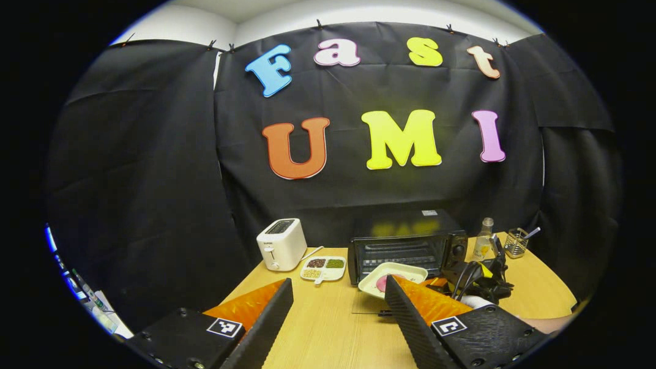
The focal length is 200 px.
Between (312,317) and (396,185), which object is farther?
(396,185)

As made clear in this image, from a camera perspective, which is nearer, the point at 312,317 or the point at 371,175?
the point at 312,317

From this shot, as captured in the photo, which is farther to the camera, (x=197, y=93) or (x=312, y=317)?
(x=197, y=93)

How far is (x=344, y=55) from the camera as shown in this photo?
72.7 cm

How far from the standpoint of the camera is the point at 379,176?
30.40 inches

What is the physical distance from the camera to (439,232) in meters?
0.417

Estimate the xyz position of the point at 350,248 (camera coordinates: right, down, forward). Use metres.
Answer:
(0.057, 0.184, 0.466)

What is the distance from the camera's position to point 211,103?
0.708 m

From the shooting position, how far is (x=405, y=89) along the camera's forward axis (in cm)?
71.1

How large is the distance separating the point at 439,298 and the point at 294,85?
948 mm

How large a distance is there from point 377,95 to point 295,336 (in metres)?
0.973

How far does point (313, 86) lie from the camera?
0.777 metres

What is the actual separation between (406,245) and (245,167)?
743mm

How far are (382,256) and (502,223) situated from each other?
69.3 cm

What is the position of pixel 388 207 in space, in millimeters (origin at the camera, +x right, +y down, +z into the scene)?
(248, 107, 770)

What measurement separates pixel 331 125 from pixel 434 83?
533mm

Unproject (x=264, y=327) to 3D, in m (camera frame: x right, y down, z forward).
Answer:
(-0.036, 0.085, 0.073)

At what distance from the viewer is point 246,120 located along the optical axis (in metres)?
0.798

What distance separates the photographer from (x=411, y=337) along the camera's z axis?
0.218ft

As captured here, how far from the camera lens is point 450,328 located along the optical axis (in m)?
0.049

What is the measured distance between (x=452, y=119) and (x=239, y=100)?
964mm
